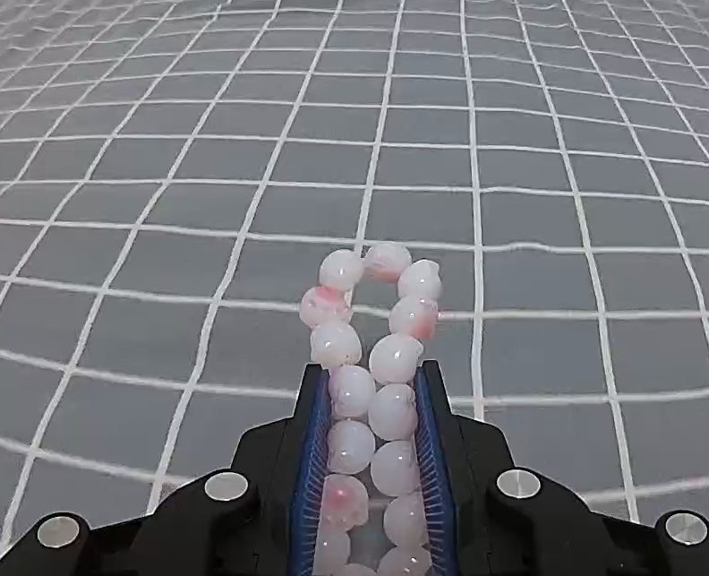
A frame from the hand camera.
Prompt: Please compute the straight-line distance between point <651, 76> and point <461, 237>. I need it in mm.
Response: Roughly 247 mm.

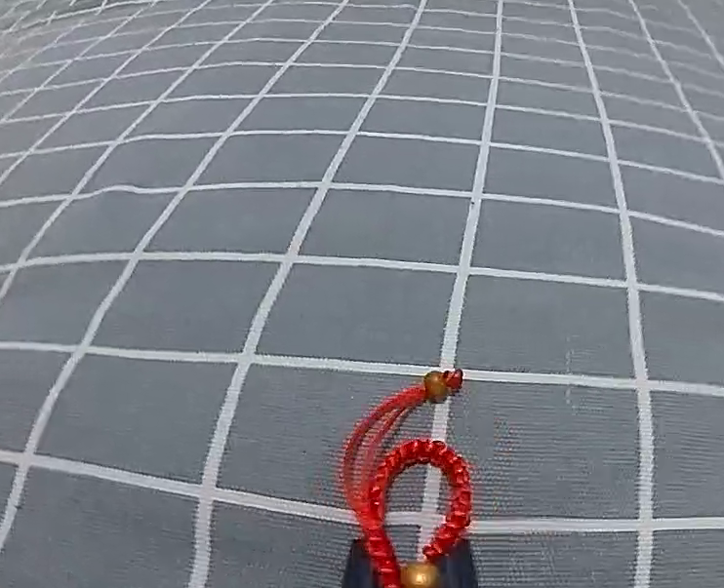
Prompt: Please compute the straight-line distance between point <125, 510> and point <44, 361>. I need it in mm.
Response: Roughly 57 mm.

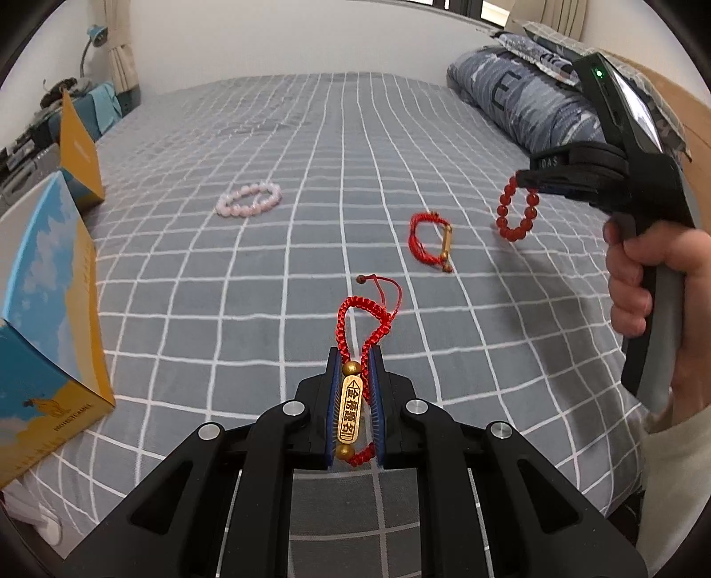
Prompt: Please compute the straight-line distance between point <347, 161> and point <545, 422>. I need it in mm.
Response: Roughly 408 mm.

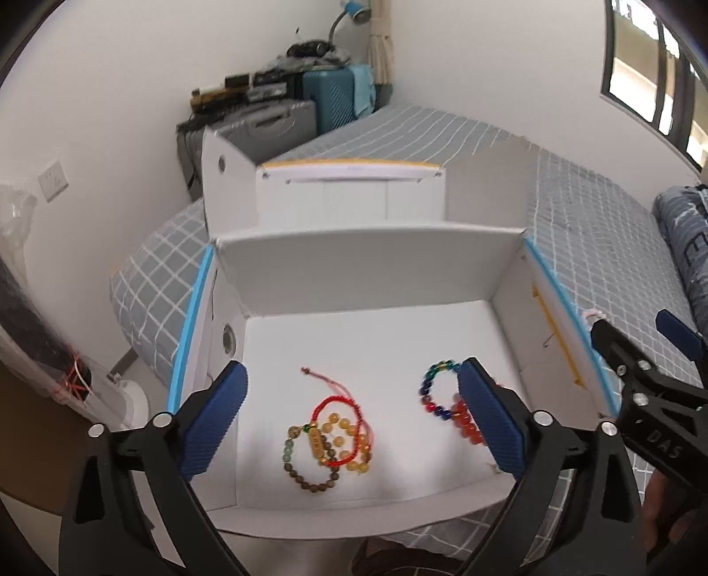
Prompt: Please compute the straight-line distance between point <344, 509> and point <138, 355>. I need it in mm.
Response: Roughly 390 mm.

